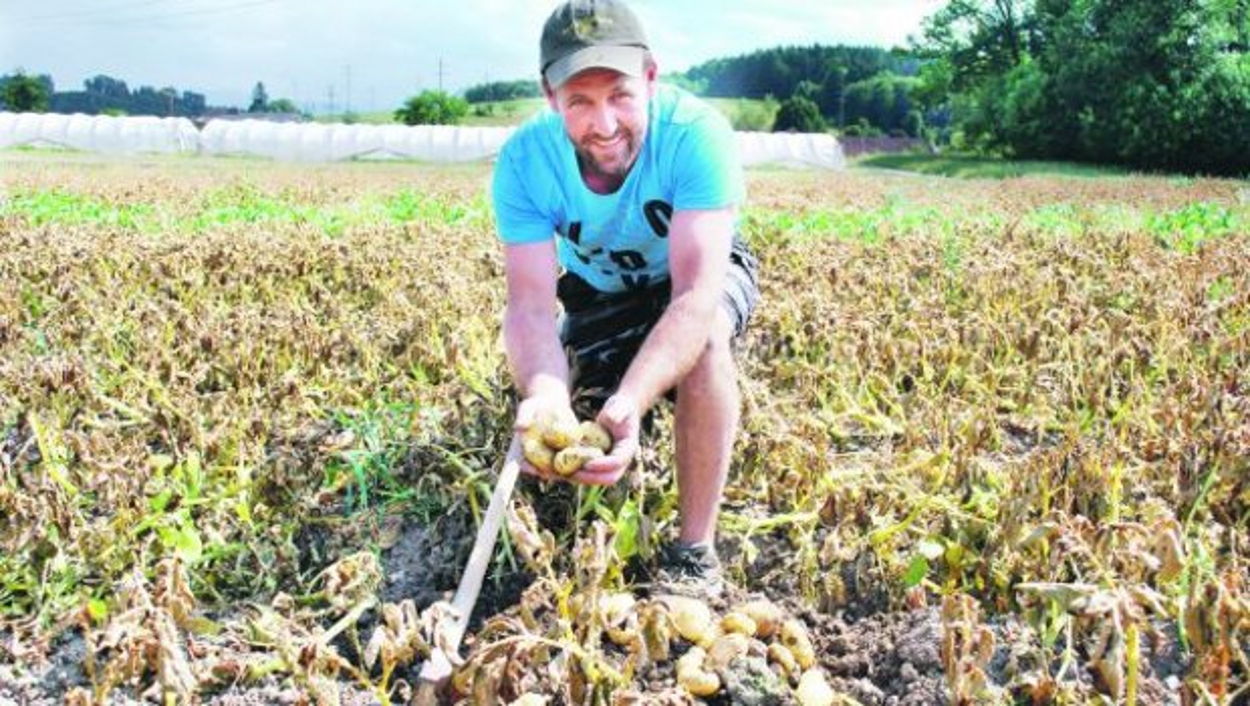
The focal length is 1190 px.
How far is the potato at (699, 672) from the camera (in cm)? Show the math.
Endpoints: (688, 650), (713, 695)
Actual span ≈ 10.1 cm
Span in the image = √((713 − 688)² + (695 − 650)²) = 51 px
Depth = focal length × actual span / span in the image = 1190 × 10.1 / 51 = 235.7 cm
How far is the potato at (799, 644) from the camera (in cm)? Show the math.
Endpoints: (783, 620), (815, 664)
Actual span ≈ 11.5 cm
Span in the image = √((815 − 783)² + (664 − 620)²) = 54 px
Depth = focal length × actual span / span in the image = 1190 × 11.5 / 54 = 253.4 cm
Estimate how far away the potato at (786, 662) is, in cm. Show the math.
Endpoints: (770, 643), (800, 674)
Actual span ≈ 9.0 cm
Span in the image = √((800 − 770)² + (674 − 643)²) = 43 px
Depth = focal length × actual span / span in the image = 1190 × 9.0 / 43 = 249.1 cm
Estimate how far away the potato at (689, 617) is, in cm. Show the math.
Endpoints: (668, 616), (712, 616)
Actual span ≈ 9.5 cm
Span in the image = 712 − 668 = 44 px
Depth = focal length × actual span / span in the image = 1190 × 9.5 / 44 = 256.9 cm
